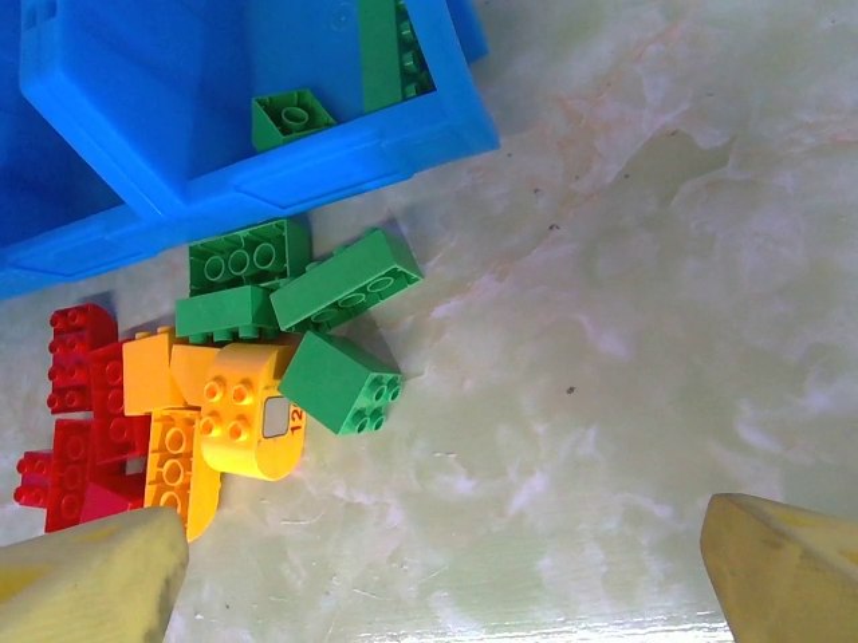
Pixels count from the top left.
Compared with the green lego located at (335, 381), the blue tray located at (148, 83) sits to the left in the photo.
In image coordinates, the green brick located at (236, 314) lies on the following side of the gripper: left.
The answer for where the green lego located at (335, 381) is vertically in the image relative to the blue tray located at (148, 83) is down.
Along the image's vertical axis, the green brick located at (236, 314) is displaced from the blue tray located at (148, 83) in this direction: down.
